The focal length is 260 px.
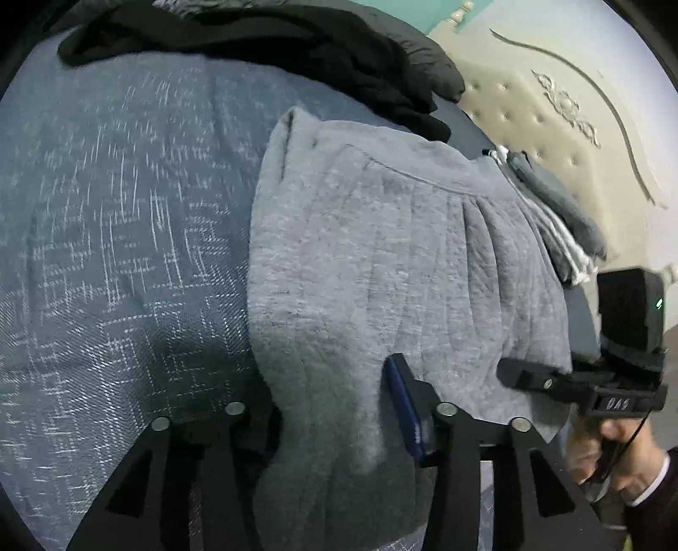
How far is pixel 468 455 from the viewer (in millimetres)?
54

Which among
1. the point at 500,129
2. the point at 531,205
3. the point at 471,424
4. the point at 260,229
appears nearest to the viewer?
the point at 471,424

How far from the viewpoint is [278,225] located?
0.126m

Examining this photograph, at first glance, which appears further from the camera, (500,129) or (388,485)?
(500,129)

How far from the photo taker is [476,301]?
15.7 centimetres

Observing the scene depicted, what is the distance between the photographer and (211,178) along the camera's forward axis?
12.7 centimetres

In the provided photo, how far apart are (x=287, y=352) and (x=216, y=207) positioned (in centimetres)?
8.4

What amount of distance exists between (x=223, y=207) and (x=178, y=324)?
0.217 ft

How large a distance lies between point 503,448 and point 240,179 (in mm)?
180

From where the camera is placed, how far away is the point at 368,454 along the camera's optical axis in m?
0.096

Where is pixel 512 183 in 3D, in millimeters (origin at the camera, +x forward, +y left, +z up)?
(448, -378, 232)

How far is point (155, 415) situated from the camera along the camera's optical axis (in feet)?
0.244

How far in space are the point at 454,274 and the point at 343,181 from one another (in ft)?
0.294

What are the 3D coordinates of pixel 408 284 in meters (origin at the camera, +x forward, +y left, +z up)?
(0.142, -0.038, 0.003)

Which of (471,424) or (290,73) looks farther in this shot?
(290,73)

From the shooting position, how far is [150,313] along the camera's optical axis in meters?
0.087

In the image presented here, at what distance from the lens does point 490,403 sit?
142mm

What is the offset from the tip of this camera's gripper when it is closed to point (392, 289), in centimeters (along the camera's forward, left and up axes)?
(0.7, -2.8, 3.5)

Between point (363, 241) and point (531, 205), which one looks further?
point (531, 205)

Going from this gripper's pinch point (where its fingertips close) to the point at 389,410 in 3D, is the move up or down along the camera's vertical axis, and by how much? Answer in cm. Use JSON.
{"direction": "down", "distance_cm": 1.9}

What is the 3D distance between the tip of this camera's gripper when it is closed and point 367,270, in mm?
47

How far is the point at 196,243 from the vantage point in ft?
0.359

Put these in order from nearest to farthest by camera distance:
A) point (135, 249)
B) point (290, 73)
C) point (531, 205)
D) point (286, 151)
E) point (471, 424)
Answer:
point (471, 424) → point (135, 249) → point (286, 151) → point (290, 73) → point (531, 205)

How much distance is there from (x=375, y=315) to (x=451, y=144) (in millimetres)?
546

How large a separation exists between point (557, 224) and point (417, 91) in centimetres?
36.0

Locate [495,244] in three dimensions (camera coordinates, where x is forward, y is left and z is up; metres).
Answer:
(0.166, -0.114, 0.033)

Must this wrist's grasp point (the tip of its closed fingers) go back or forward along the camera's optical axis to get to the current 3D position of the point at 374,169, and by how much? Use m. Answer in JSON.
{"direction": "forward", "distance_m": 0.029}
